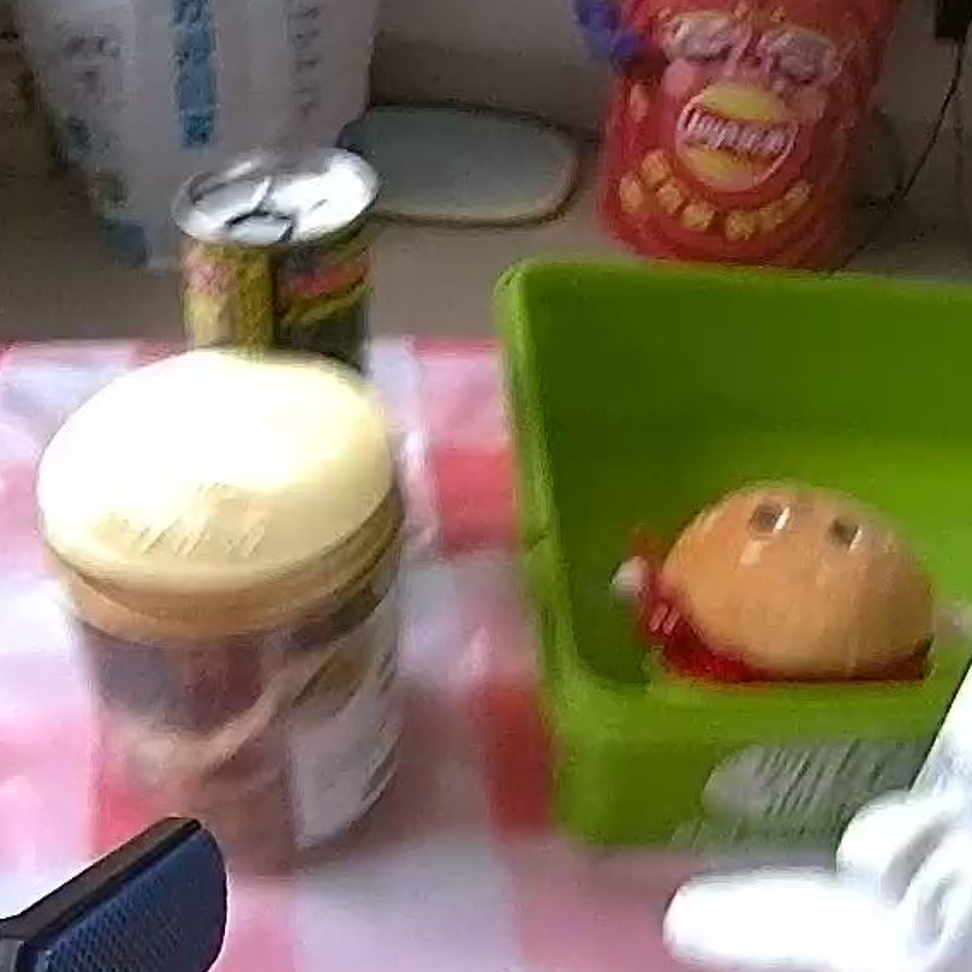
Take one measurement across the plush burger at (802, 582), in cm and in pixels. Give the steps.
Actual span ≈ 8.3 cm
Endpoints: (617, 585), (929, 581)
Span in the image = √((929 - 617)² + (585 - 581)²) = 312 px
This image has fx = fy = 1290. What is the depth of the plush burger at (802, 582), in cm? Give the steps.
Distance = focal length · actual span / span in the image = 1290 · 8.3 / 312 = 34.3 cm
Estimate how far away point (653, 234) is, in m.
1.199
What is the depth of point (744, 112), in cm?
109.3
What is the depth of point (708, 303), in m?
0.454
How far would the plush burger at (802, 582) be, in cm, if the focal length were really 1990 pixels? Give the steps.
Distance = focal length · actual span / span in the image = 1990 · 8.3 / 312 = 52.9 cm
